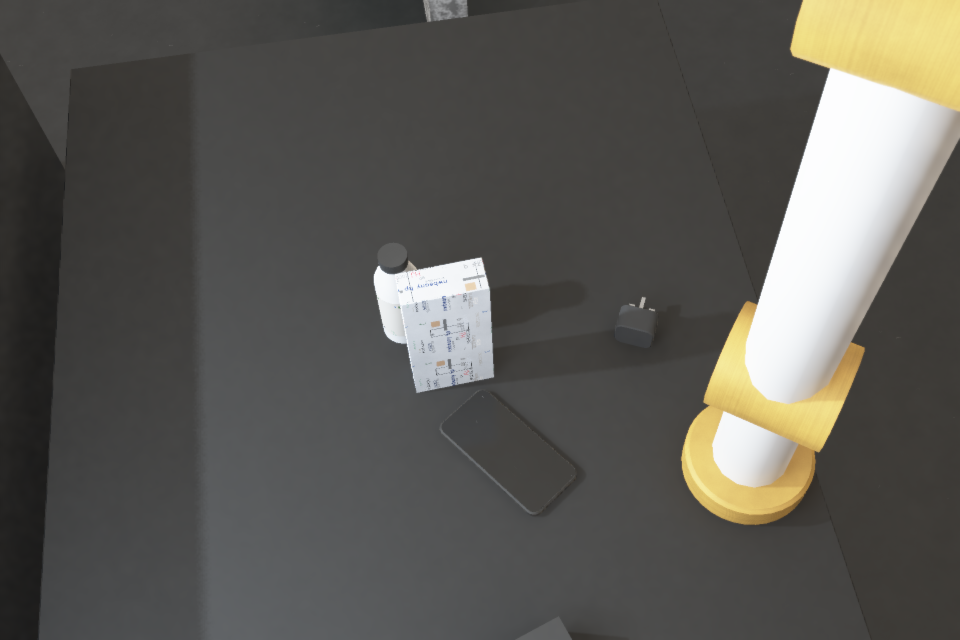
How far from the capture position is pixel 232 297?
4.100 ft

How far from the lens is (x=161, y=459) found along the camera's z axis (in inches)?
45.21

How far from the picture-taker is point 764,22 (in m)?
2.522

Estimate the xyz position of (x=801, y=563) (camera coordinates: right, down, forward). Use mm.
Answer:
(311, 235, 1069)

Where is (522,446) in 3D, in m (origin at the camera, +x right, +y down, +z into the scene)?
(0.044, 0.130, 1.133)

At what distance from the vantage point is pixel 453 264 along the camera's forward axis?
104.9 cm

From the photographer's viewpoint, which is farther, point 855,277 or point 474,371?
point 474,371

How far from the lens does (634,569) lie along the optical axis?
3.514ft

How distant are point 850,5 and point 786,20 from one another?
2.183 metres

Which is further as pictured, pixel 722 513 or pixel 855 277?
pixel 722 513

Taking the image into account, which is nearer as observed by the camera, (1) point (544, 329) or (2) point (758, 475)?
(2) point (758, 475)

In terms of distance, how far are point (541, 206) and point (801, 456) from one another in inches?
16.56

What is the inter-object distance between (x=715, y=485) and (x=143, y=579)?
22.29 inches

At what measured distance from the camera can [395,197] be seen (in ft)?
4.317

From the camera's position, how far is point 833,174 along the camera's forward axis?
608 mm

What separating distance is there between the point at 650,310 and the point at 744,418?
25.1cm

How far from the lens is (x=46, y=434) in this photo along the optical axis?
1.385 m

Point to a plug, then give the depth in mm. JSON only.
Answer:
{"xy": [636, 325], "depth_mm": 1173}
